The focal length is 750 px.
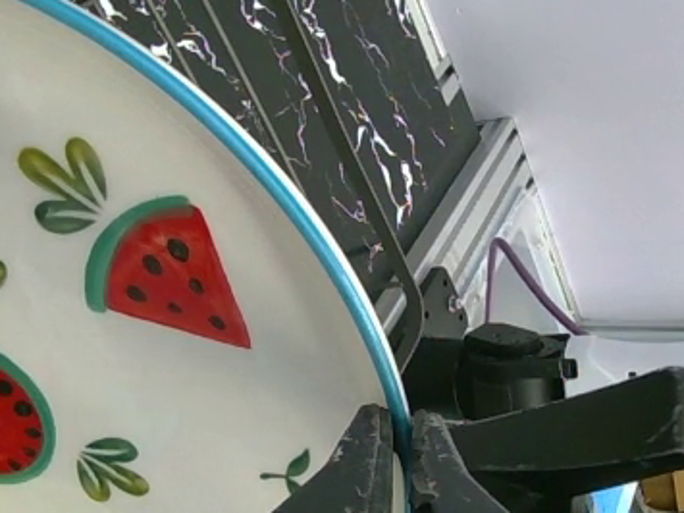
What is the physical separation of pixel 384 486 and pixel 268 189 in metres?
0.06

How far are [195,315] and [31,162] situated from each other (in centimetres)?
4.1

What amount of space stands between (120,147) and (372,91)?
0.46m

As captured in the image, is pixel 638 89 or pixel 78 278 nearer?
pixel 78 278

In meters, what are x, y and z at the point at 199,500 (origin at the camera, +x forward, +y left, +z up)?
(0.175, 0.033, -0.057)

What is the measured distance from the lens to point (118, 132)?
141mm

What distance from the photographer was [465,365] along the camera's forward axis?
52.7cm

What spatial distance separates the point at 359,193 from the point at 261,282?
16.12 inches

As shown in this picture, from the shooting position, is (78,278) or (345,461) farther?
(78,278)

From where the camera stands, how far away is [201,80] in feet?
1.49

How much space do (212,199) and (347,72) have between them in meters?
0.44

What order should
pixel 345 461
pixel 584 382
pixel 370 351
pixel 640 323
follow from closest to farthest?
pixel 345 461 → pixel 370 351 → pixel 584 382 → pixel 640 323

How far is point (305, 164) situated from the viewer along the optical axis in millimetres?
521

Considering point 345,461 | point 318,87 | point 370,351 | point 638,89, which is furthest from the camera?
point 638,89

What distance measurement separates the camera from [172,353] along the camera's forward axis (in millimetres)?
160

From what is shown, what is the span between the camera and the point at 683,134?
27.15 inches

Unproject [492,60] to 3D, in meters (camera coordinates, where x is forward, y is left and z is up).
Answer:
(0.736, -0.147, 0.189)

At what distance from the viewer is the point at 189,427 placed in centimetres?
16.7

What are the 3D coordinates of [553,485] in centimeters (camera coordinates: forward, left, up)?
(17.9, -5.3, -5.7)

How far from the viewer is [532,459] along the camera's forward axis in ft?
0.58

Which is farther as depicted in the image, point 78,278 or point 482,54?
point 482,54

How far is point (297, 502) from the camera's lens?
0.09m

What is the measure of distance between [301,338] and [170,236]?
0.103 feet
